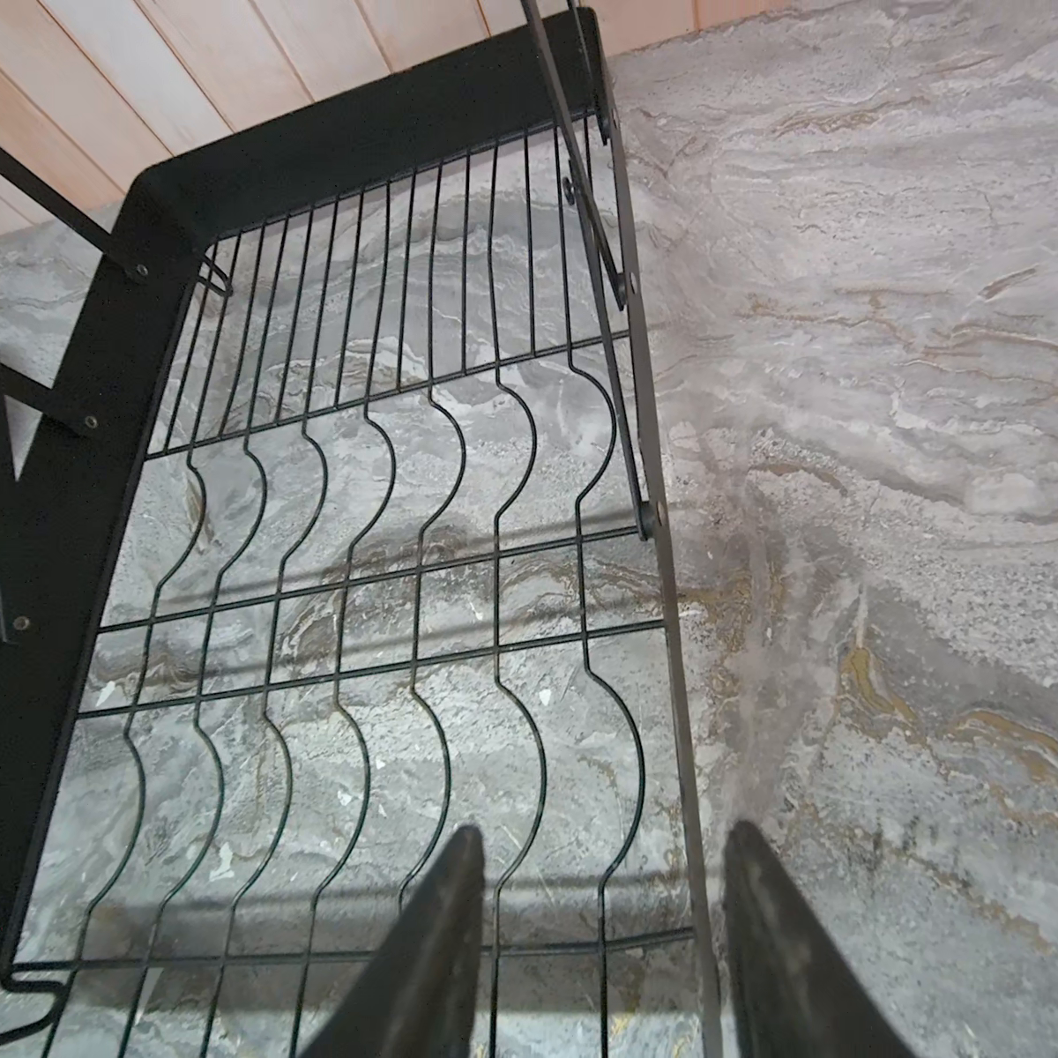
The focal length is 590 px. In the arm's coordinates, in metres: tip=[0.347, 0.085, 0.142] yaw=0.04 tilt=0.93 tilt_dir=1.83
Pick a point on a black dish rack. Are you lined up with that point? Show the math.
Black dish rack: pixel (70, 439)
Spot straight below the gripper: (698, 832)
Gap right in the image ≈ -0.286 m
Gap up in the image ≈ 0.162 m
Image right, in the arm's axes = (cos(yaw), sin(yaw)) = (cos(0.04), sin(0.04)) = (0.999, 0.040)
Image up, in the arm's axes = (-sin(yaw), cos(yaw)) = (-0.040, 0.999)
Move = gap right · image right + gap up · image up = -0.286 · (0.999, 0.040) + 0.162 · (-0.040, 0.999) = (-0.292, 0.150) m
Target = tip + move = (0.347, 0.085) + (-0.292, 0.150) = (0.055, 0.235) m
Length of the move = √((-0.292)² + 0.150²) = 0.328 m
Lined up (within 0.02 m)? 0.328 ≥ 0.02, so no
